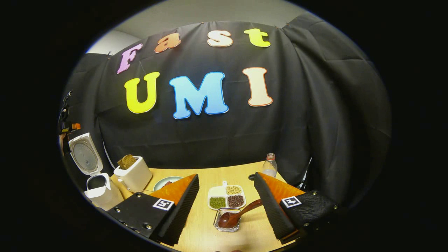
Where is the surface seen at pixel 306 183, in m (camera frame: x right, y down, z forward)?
(0.643, 0.491, 0.610)

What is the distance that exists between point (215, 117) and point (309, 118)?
2.093 ft

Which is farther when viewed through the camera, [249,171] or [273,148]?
[273,148]

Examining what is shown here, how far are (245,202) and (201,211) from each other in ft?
0.583

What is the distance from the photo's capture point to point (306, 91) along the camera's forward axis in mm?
593

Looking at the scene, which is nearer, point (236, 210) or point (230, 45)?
point (236, 210)

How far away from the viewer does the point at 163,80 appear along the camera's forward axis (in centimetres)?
61.3

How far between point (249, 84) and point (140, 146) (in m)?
0.918

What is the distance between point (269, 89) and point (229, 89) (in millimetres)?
263

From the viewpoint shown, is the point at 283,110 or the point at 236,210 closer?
the point at 236,210

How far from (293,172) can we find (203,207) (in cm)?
68.5

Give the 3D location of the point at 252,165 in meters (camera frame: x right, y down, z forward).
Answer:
(0.162, 0.254, 0.621)

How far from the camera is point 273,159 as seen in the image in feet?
1.163

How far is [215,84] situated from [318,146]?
2.623 feet

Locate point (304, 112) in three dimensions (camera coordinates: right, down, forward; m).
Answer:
(0.541, -0.121, 0.624)

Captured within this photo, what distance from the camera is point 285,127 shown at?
26.71 inches

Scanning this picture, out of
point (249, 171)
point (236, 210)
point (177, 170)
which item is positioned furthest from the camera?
point (177, 170)

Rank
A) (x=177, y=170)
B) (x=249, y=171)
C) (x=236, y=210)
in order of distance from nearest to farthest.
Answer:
(x=236, y=210) < (x=249, y=171) < (x=177, y=170)

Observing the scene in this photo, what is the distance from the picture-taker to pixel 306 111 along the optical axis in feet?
2.035

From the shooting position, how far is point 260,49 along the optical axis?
605mm

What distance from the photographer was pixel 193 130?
702 millimetres

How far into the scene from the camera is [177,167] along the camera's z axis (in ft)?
2.436

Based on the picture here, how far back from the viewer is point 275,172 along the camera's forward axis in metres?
0.355
